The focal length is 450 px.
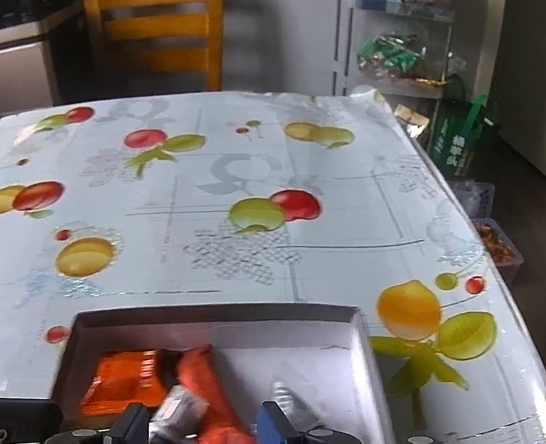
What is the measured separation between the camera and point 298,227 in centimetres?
42.4

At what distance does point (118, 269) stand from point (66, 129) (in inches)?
13.12

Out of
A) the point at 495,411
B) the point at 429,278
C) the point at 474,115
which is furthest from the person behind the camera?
the point at 474,115

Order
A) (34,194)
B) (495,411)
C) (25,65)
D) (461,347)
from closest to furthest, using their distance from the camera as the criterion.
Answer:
(495,411)
(461,347)
(34,194)
(25,65)

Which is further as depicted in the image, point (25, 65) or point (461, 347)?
point (25, 65)

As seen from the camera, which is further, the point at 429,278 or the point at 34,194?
the point at 34,194

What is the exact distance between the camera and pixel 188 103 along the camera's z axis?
65.4cm

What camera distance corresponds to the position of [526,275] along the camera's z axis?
1524mm

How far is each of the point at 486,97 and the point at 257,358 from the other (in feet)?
4.581

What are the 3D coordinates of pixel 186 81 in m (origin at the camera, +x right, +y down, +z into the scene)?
(-0.261, -0.461, 1.397)

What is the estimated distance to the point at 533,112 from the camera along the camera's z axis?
218.1 cm

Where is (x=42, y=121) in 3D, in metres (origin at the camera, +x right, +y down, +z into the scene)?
(-0.345, -0.168, 0.626)

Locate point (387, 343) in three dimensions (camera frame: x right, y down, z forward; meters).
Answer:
(0.086, 0.086, 0.317)

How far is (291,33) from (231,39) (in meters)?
0.199

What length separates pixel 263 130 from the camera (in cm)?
58.5

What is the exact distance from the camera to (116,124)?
23.78 inches

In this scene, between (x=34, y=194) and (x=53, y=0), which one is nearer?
(x=34, y=194)

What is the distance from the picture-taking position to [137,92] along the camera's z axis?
1403mm

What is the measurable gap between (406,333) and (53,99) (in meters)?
1.188

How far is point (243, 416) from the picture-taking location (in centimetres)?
26.1

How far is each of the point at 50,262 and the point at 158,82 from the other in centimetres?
114.1

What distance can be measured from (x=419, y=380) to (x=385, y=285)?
9.3cm

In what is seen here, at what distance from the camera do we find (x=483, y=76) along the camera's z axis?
5.002 feet
